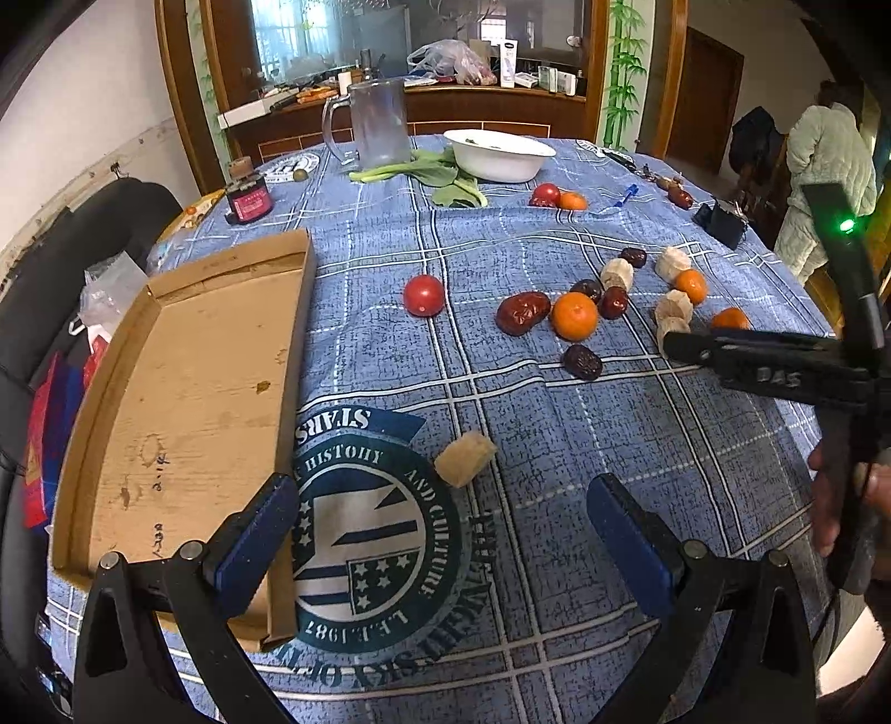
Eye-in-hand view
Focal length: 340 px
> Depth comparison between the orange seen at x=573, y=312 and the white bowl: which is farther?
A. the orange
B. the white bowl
B
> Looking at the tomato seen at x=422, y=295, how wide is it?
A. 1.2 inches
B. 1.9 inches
A
